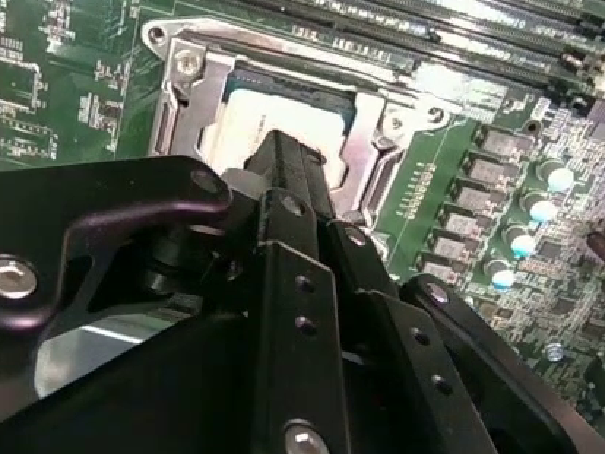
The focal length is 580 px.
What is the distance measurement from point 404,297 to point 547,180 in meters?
0.102

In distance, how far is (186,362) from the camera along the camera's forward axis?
0.077m

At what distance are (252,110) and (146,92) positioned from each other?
3.8 cm

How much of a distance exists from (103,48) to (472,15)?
118 millimetres

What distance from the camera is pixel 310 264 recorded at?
10.0cm

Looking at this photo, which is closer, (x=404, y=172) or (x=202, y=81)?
(x=202, y=81)

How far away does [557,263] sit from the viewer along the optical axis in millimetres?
223

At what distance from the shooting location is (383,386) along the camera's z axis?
0.298 feet

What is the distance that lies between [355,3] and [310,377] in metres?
0.133

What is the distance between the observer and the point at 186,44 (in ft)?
0.580

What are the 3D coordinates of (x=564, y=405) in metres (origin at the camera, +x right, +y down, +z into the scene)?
(0.045, 0.030, 0.105)

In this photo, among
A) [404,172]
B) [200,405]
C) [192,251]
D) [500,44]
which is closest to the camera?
[200,405]

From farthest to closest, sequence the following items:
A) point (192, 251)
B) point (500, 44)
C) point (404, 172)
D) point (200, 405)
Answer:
1. point (404, 172)
2. point (500, 44)
3. point (192, 251)
4. point (200, 405)

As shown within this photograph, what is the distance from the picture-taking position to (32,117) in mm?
195

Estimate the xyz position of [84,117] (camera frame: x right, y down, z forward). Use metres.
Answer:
(-0.077, -0.038, 0.195)

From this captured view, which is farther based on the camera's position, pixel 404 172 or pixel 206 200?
pixel 404 172

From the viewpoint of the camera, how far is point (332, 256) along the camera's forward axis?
0.120 meters

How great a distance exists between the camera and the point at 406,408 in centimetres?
8.3

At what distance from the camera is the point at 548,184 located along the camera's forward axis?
0.198 m

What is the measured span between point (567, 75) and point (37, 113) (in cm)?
17.4

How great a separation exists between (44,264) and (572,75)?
16.5 centimetres

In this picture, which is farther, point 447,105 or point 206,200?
point 447,105

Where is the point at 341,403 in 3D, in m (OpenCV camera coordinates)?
(0.005, 0.022, 0.073)
